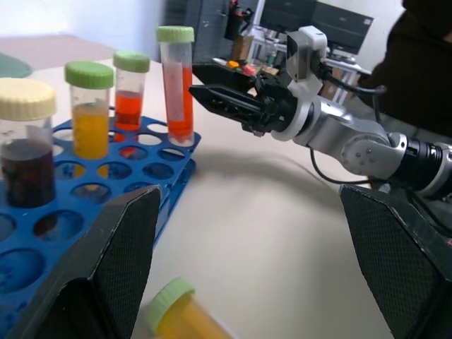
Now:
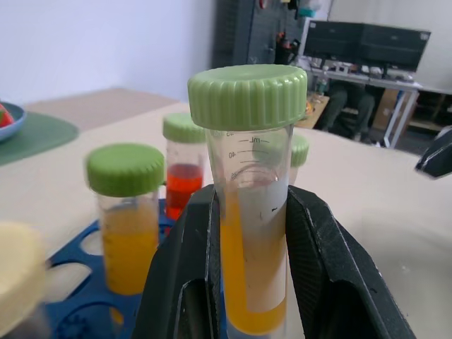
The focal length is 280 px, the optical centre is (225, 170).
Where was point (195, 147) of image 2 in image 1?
[138, 76]
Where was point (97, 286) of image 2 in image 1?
[67, 154]
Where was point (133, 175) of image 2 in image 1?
[94, 76]
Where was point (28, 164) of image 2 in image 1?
out of view
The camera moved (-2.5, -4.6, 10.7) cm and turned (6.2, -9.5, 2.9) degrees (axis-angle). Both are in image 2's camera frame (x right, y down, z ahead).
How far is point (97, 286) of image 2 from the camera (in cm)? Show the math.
Match in image 1: (67, 154)
Lens distortion: small
Corrected for the turn = (67, 154) rotated by (-6.2, 9.5, -2.9) degrees = (124, 191)
Shift in y = 191 - 286 = -95 px
Pixels from centre = 191 - 170 = 21 px
Depth = (focal length * move down - pixels from centre * move ahead) / shift = (280 * (-4.6) - 21 * 10.7) / (-95) = (-1288 - 224.7) / (-95) = -1512.7 / (-95) = 15.9 cm
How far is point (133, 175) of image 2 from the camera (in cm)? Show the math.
Match in image 1: (94, 76)
Lens distortion: small
Corrected for the turn = (94, 76) rotated by (-6.2, 9.5, -2.9) degrees = (146, 118)
Shift in y = 118 - 175 = -57 px
Pixels from centre = 118 - 170 = -52 px
Depth = (focal length * move down - pixels from centre * move ahead) / shift = (280 * (-4.6) - (-52) * 10.7) / (-57) = (-1288 - (-556.4)) / (-57) = -731.6 / (-57) = 12.8 cm
